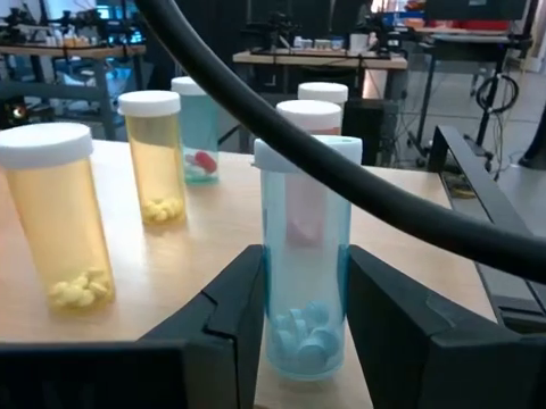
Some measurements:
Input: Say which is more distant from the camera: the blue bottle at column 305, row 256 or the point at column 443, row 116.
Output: The point at column 443, row 116
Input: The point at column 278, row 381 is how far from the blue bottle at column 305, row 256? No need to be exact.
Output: 45 mm
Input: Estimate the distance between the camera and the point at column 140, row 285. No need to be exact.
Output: 151 mm
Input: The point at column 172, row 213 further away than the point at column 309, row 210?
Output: Yes
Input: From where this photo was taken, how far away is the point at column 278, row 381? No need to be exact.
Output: 111 mm
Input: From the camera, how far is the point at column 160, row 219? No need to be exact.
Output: 190 mm
